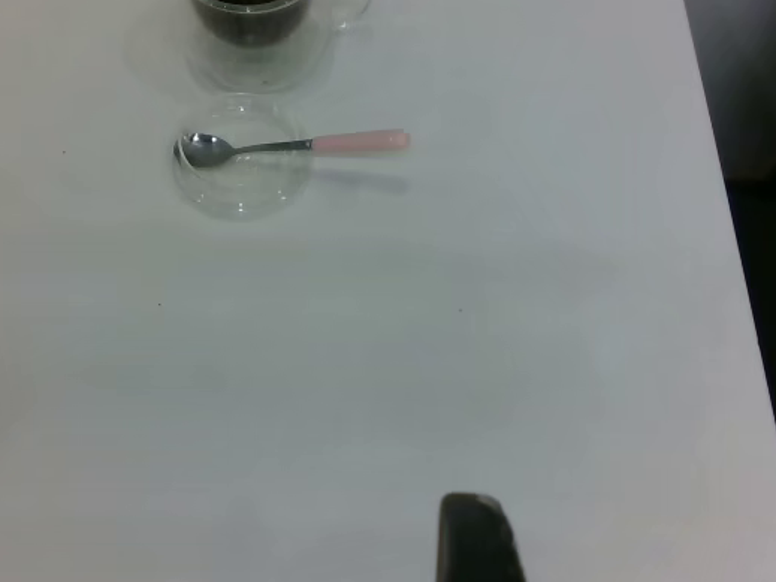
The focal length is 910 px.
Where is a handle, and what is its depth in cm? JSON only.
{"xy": [392, 139], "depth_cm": 55.9}
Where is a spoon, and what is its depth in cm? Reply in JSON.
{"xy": [204, 150], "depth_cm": 56.3}
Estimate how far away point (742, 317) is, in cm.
50.9
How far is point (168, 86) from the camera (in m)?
0.587
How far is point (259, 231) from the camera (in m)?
0.537
